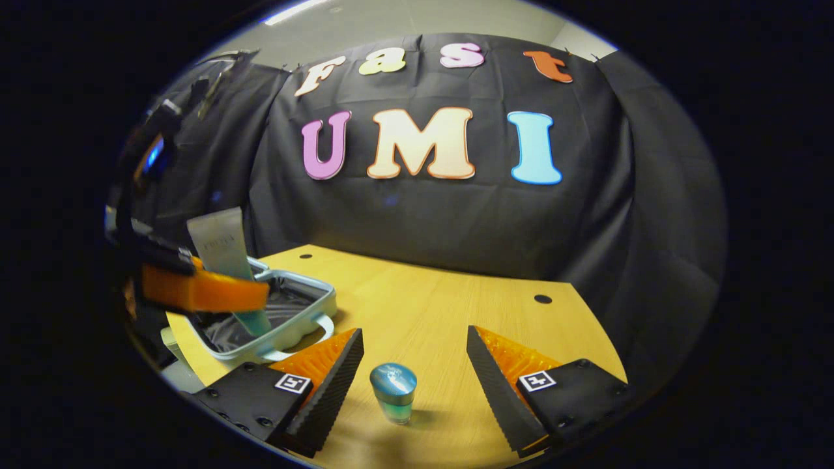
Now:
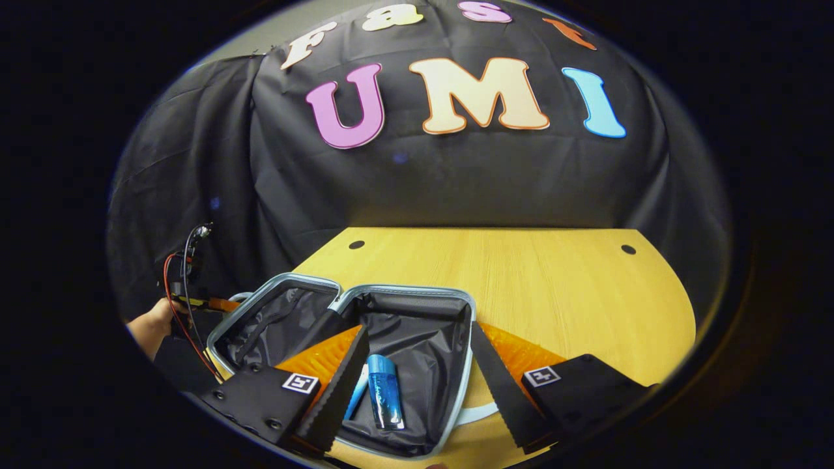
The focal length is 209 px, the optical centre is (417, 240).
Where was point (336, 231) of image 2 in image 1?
[298, 245]
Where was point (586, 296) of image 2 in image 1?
[456, 328]
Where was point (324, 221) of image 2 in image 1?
[292, 235]
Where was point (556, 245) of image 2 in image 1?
[461, 284]
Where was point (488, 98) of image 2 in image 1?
[423, 148]
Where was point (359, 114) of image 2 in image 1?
[329, 153]
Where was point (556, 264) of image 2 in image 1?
[446, 298]
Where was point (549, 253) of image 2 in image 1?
[448, 288]
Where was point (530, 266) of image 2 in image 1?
[418, 294]
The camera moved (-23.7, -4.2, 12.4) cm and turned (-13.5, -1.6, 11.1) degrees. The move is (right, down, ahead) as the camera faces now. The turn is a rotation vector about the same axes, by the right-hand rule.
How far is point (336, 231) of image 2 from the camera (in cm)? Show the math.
In image 1: (298, 245)
Lens distortion: too large to triangulate
Estimated depth ≈ 78.2 cm
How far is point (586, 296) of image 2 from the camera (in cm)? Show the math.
In image 1: (456, 328)
Lens distortion: too large to triangulate
Estimated depth ≈ 32.5 cm
